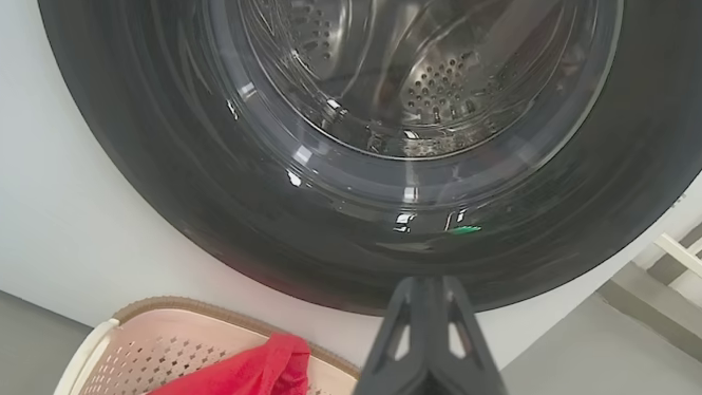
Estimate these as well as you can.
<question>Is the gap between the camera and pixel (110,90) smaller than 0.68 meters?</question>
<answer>Yes.</answer>
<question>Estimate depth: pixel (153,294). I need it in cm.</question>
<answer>54.5 centimeters.</answer>
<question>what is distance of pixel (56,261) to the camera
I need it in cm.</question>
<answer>53.6 centimeters.</answer>
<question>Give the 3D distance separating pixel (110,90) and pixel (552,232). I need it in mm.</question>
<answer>355 millimeters.</answer>
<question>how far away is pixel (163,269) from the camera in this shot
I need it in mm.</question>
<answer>527 millimeters.</answer>
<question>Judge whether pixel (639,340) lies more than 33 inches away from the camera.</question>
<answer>Yes.</answer>
